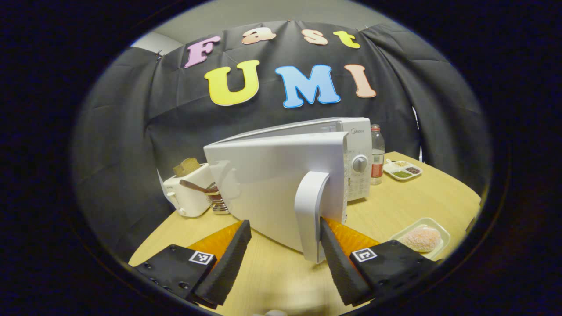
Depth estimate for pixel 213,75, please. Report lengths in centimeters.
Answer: ~66.6 centimeters
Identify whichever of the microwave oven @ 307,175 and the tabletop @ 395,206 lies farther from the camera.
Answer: the tabletop
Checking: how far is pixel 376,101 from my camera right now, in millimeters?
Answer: ~747 millimeters
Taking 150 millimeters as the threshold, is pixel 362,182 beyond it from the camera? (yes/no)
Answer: yes
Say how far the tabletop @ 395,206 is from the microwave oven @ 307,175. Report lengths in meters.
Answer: ~0.371 meters
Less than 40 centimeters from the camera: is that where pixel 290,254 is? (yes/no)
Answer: yes
